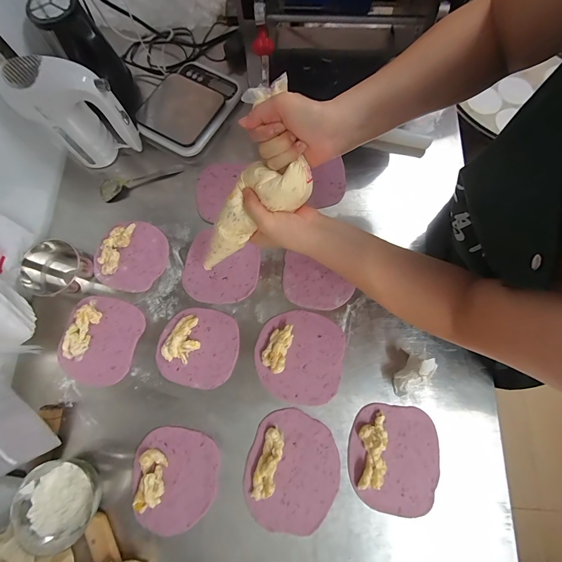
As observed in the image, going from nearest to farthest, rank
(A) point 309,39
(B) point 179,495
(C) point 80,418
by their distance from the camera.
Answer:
(B) point 179,495 → (C) point 80,418 → (A) point 309,39

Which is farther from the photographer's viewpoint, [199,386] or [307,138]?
[199,386]

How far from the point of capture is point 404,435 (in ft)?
1.48

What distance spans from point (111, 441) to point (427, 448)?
1.725 feet

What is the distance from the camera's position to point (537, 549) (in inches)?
43.99

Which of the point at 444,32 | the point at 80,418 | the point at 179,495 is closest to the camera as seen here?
the point at 444,32

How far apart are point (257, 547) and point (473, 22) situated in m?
0.71

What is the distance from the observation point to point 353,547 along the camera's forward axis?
16.47 inches

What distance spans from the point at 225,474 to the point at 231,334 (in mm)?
212

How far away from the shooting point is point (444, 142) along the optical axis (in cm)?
81.0

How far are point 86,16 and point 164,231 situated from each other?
368 millimetres

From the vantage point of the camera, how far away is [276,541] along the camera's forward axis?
1.396 ft

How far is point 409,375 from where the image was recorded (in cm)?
43.6

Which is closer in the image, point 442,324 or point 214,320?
point 442,324

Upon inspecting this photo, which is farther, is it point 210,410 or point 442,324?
point 210,410

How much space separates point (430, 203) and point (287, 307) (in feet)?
2.13

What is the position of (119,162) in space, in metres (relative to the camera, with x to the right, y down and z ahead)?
(-0.332, -0.243, 0.591)

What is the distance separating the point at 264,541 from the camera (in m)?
0.43

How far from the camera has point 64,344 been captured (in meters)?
0.48

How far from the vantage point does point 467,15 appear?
0.959 feet

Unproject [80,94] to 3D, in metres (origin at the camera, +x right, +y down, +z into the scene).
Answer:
(-0.305, -0.283, 0.437)

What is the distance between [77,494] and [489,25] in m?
0.77

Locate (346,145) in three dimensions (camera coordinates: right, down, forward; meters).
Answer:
(0.077, -0.159, 0.338)
